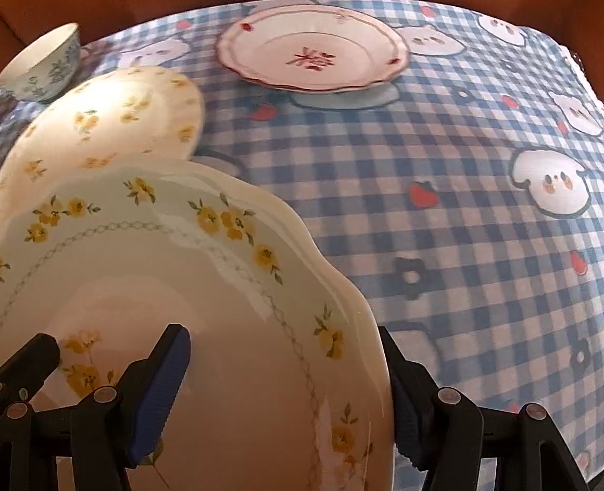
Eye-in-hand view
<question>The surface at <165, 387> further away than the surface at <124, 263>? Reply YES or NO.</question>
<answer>NO</answer>
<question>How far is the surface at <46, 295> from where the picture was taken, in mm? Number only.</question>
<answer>119</answer>
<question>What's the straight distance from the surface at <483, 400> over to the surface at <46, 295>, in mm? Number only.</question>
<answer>250</answer>
